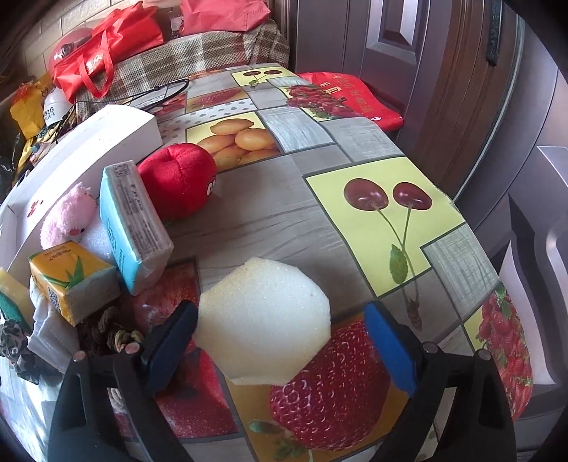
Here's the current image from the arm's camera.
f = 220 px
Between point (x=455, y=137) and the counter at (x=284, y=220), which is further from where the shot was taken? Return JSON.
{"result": "point (x=455, y=137)"}
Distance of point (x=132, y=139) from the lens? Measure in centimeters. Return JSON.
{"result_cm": 18.6}
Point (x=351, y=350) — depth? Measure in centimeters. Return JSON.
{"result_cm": 11.0}
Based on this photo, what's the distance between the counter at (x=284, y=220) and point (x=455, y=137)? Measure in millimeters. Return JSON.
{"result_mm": 304}
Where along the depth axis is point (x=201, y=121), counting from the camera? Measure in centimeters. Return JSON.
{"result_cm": 25.9}
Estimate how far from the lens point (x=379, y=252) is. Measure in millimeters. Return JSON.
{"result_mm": 145}
